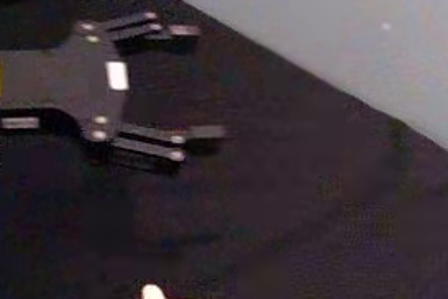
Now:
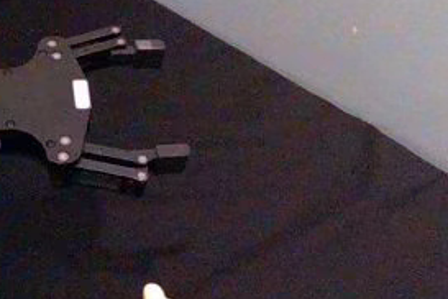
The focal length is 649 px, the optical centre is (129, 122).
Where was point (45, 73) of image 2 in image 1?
[81, 54]
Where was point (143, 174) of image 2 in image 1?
[178, 154]
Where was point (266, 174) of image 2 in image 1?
[296, 168]
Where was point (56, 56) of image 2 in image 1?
[92, 39]
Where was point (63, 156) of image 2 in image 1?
[99, 135]
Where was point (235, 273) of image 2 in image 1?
[266, 262]
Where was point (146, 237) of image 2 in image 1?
[177, 225]
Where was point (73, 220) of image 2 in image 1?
[103, 208]
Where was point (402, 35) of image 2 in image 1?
[435, 30]
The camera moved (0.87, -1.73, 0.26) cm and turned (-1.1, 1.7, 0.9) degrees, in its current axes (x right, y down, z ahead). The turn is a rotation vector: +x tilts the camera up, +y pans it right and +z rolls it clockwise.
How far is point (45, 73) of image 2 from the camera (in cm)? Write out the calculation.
Match in image 1: (81, 54)
Lens distortion: small
Without the rotation = (81, 54) rotated by (1.1, -1.7, -0.9) degrees = (60, 42)
Disparity in y = 42 - 73 = -31 px
Pixels from centre = 42 - 122 = -80 px
Depth = (focal length * move down - pixels from centre * move ahead) / disparity = (649 * (-1.73) - (-80) * 0.26) / (-31) = (-1122.77 - (-20.8)) / (-31) = -1101.97 / (-31) = 35.5 cm
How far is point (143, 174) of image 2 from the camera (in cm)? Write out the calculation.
Match in image 1: (178, 154)
Lens distortion: small
Without the rotation = (178, 154) rotated by (1.1, -1.7, -0.9) degrees = (159, 141)
Disparity in y = 141 - 174 = -33 px
Pixels from centre = 141 - 122 = 19 px
Depth = (focal length * move down - pixels from centre * move ahead) / disparity = (649 * (-1.73) - 19 * 0.26) / (-33) = (-1122.77 - 4.94) / (-33) = -1127.71 / (-33) = 34.2 cm
